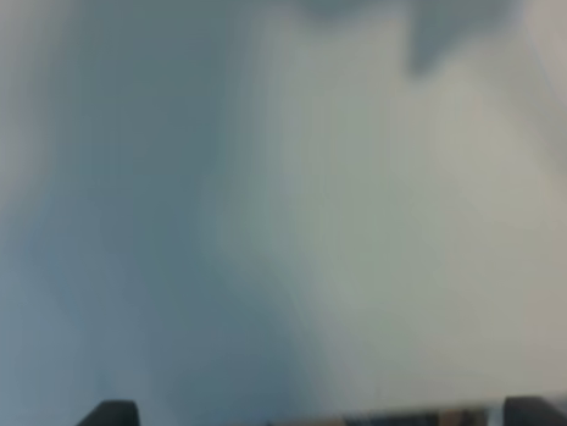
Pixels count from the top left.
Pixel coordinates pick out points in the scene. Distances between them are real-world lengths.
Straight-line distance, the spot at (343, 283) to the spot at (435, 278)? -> approx. 3.0 centimeters
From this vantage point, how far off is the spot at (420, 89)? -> approx. 21.7 centimeters
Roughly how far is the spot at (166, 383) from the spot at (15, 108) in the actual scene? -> approx. 10.5 centimeters
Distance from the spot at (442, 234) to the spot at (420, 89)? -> approx. 4.7 centimeters
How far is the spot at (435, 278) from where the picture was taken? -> approx. 23.9 centimeters
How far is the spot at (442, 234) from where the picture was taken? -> approx. 23.4 centimeters
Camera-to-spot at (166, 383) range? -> approx. 25.9 centimeters
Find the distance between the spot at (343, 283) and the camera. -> approx. 23.9 centimeters
